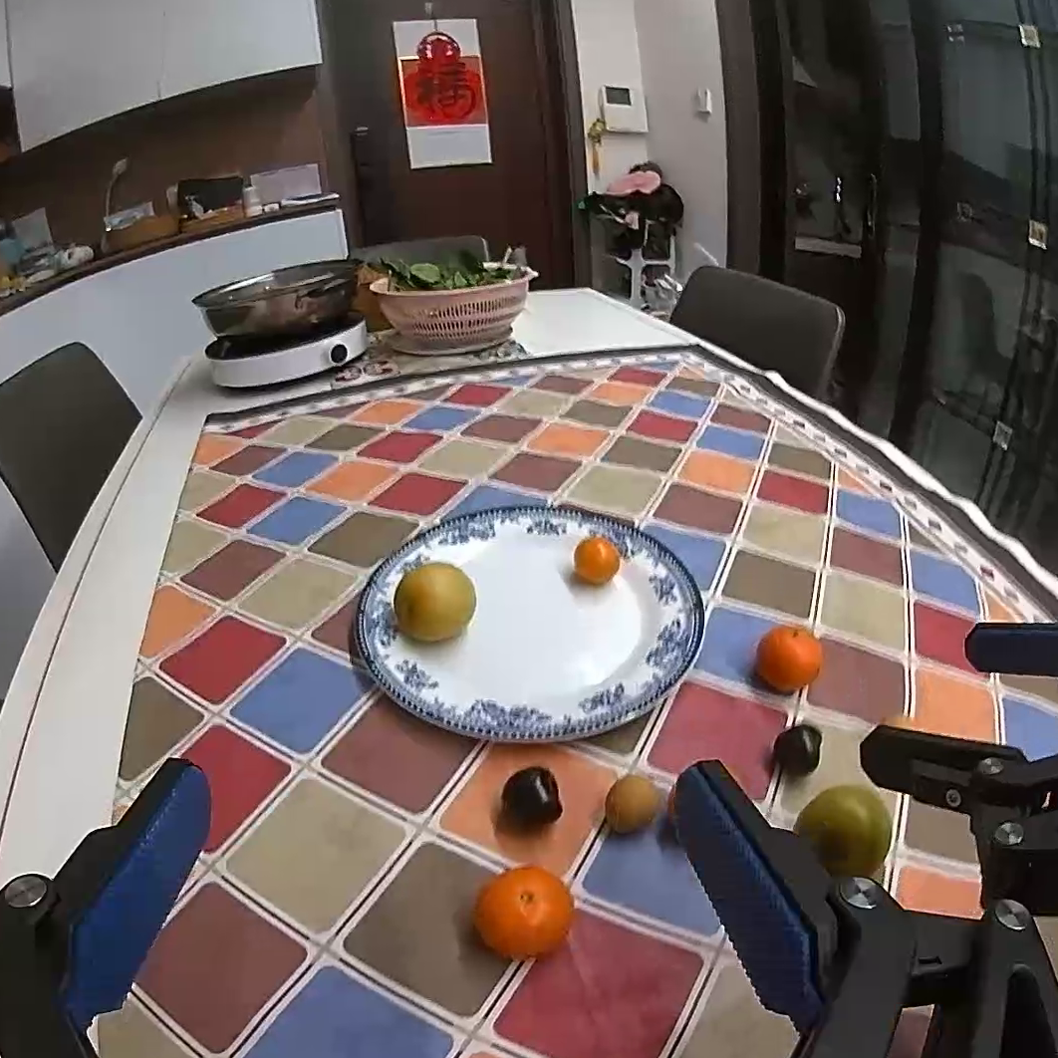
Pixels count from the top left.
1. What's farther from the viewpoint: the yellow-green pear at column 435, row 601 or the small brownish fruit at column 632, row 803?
the yellow-green pear
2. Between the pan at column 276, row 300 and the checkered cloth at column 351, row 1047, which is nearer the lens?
the checkered cloth
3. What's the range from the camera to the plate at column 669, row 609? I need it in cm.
36.5 centimeters
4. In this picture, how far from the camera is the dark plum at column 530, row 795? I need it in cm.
26.2 centimeters
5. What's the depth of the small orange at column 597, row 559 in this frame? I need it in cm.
39.0 centimeters
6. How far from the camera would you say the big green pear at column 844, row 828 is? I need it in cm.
20.0 centimeters
